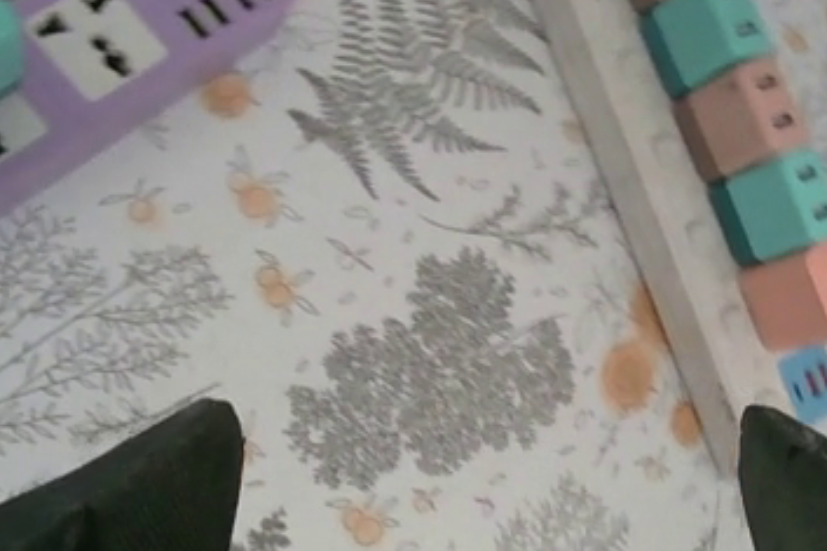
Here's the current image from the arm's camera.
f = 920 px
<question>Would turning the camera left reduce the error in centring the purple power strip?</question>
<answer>Yes.</answer>
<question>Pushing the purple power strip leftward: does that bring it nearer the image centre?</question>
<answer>No.</answer>
